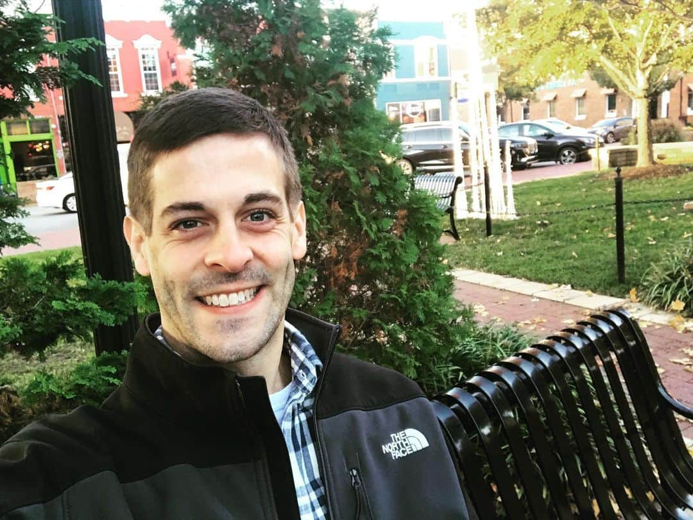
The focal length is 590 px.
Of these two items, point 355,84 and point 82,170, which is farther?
point 355,84

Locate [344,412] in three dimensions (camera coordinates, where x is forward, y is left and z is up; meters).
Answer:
(1.72, 0.00, -0.44)

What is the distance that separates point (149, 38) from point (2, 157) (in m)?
12.7

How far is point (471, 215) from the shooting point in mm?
12172

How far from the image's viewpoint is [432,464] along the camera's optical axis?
1.70 m

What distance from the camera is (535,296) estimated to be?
6.88 m

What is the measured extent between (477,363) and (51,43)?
2.94 metres

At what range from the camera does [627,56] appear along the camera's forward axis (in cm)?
1697

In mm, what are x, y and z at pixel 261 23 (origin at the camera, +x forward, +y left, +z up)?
(3057, 438, 1218)

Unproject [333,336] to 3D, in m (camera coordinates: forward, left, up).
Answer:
(1.83, 0.04, -0.23)

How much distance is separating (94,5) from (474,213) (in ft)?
33.6

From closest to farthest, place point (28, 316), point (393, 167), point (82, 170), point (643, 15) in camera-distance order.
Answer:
point (28, 316) → point (82, 170) → point (393, 167) → point (643, 15)

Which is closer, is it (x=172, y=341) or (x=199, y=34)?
(x=172, y=341)

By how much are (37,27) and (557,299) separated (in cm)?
585

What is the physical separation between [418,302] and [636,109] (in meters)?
18.7

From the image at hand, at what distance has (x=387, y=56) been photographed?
325cm

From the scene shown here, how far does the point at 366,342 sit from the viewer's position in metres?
3.29

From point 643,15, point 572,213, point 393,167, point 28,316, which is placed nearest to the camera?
point 28,316

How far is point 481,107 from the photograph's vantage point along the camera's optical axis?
11305 millimetres

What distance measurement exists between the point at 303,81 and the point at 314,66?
0.10 meters

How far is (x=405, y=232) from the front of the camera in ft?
10.7

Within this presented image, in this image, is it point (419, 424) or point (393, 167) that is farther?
point (393, 167)

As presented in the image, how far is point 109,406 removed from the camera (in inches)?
58.7
